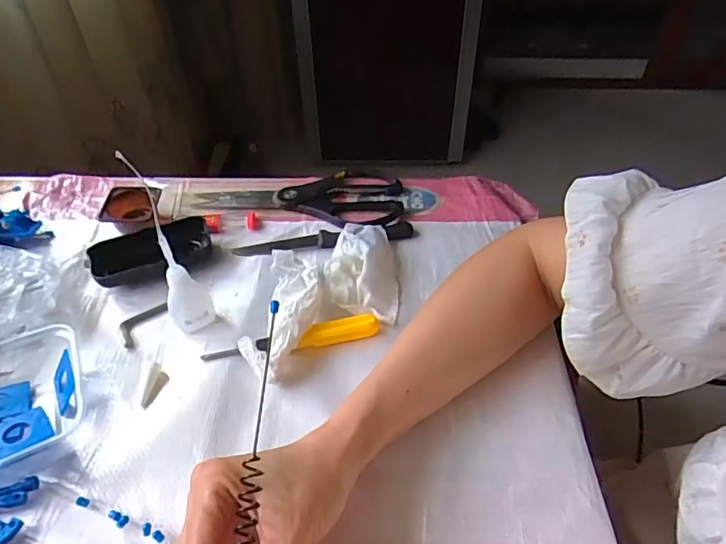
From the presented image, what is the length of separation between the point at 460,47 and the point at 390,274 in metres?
1.788

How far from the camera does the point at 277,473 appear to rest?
0.301m

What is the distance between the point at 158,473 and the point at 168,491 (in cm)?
1.7

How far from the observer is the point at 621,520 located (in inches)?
18.62

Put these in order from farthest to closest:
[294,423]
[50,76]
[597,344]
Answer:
[50,76], [294,423], [597,344]

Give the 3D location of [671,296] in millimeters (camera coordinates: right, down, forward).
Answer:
(189, 15, 326)

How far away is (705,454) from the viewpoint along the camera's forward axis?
364 mm

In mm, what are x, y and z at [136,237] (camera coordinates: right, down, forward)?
(-217, -33, 509)

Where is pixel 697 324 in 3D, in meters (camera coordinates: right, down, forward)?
(0.199, 0.031, 0.316)

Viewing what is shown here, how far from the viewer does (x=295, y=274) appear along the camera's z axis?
458mm

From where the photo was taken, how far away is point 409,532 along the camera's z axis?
339 millimetres

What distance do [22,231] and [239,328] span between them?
0.259 m

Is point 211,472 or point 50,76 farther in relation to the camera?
point 50,76

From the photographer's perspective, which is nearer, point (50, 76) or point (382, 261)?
point (382, 261)

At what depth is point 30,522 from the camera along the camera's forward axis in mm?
345

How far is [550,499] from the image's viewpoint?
13.88 inches

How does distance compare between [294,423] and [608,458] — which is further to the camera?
[608,458]

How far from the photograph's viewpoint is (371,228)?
529 millimetres

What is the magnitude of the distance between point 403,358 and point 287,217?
0.838ft

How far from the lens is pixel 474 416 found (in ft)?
1.295

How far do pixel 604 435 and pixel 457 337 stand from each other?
39.6cm

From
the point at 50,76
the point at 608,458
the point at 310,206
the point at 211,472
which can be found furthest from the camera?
the point at 50,76

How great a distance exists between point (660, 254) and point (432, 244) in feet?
0.800
